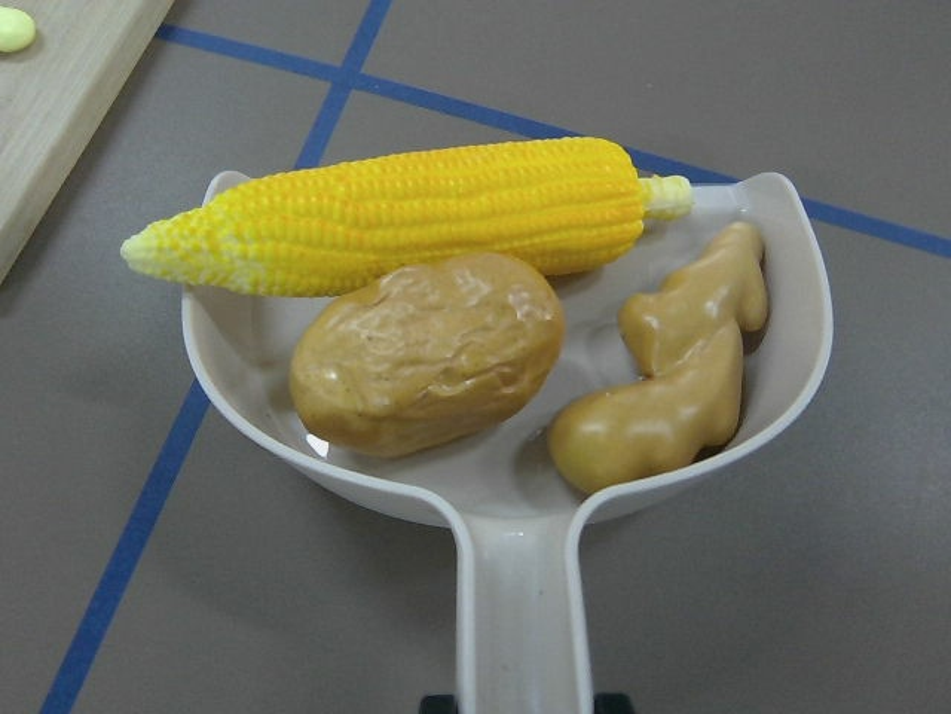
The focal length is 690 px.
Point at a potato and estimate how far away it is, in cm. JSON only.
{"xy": [427, 356], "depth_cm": 20.3}
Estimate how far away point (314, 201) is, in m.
0.210
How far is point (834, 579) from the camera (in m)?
0.257
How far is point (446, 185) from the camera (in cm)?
22.3
